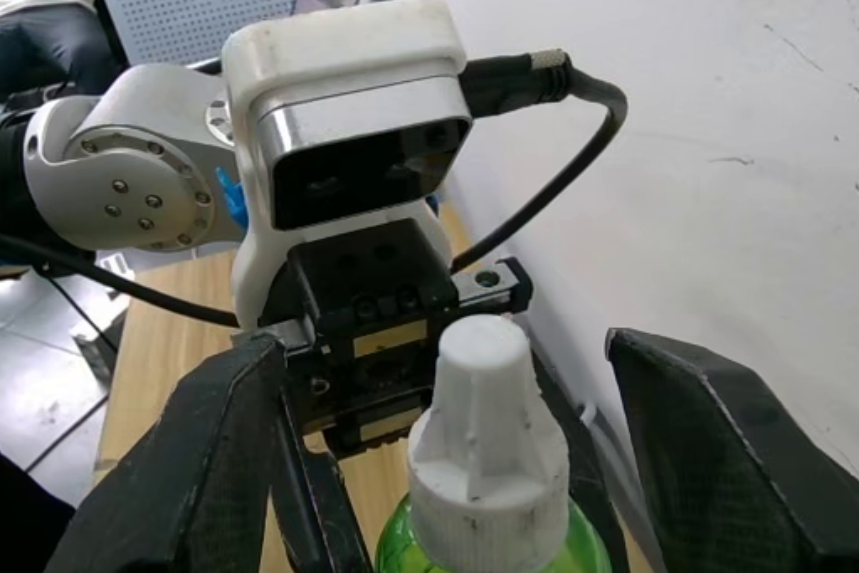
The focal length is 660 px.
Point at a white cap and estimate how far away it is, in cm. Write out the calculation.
Position in the image: (488, 451)
Edges: (408, 452), (566, 447)
Size in the image = sqrt((566 - 408)^2 + (452 - 447)^2) = 158 px
Real size: about 2.4 cm
Distance = focal length * real size / size in the image = 660 * 2.4 / 158 = 10.0 cm
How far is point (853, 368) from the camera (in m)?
0.196
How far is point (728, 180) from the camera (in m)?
0.236
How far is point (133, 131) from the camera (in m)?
0.212
